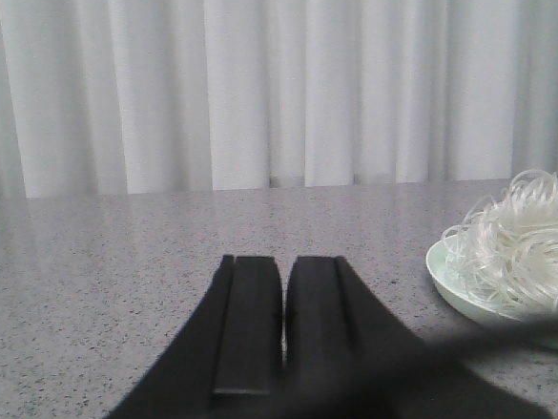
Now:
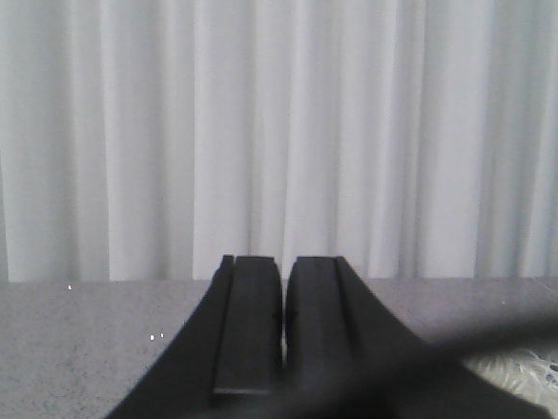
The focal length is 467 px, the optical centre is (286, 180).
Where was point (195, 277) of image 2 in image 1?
[214, 187]
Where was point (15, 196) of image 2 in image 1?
[27, 109]
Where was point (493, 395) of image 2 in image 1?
on the gripper
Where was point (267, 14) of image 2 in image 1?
out of view
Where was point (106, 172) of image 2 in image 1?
[117, 83]
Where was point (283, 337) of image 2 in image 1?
on the gripper
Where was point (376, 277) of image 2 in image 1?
[405, 181]
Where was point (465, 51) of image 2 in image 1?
out of view
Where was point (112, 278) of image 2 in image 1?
[130, 194]
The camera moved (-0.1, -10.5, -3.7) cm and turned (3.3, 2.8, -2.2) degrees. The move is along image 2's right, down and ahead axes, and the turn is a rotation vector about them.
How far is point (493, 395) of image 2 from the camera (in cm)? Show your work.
In image 1: it moves with the camera, so can't triangulate
Estimated depth ≈ 6.5 cm
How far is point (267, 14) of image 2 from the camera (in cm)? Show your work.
In image 1: out of view, so can't triangulate
Estimated depth ≈ 71.4 cm
